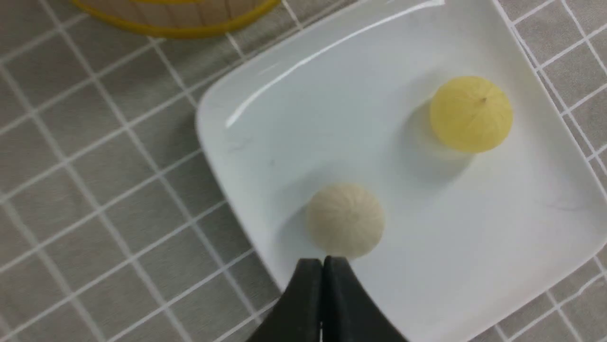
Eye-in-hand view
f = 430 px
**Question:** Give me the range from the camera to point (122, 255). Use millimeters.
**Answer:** 296 mm

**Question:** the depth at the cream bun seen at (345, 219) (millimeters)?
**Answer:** 278 mm

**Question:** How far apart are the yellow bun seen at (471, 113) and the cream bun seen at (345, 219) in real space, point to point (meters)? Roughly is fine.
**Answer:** 0.11 m

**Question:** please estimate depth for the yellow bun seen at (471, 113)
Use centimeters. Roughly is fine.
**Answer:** 29 cm

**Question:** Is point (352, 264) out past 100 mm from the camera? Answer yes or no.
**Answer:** yes

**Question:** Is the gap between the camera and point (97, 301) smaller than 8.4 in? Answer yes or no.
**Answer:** no

